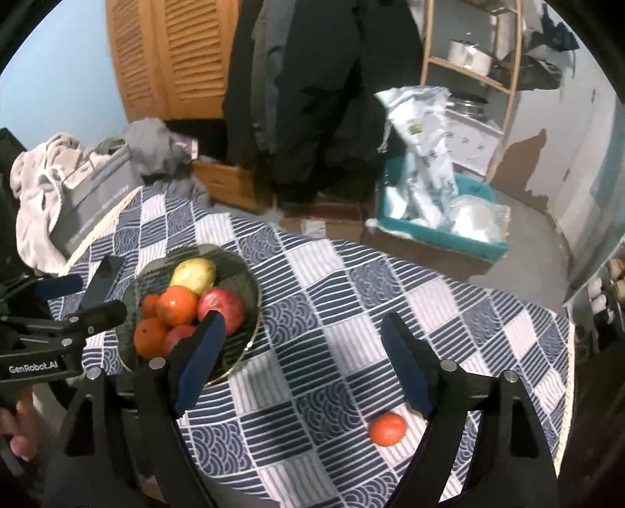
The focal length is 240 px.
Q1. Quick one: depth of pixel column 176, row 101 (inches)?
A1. Roughly 27.2 in.

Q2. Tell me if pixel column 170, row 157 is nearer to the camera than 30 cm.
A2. no

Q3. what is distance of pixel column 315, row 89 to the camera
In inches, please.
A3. 17.0 in.

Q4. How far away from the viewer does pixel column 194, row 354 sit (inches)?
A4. About 3.1 in from the camera.

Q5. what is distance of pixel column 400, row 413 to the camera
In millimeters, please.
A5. Its depth is about 249 mm.

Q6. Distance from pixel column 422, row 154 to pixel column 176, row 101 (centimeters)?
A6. Approximately 85.6 cm.

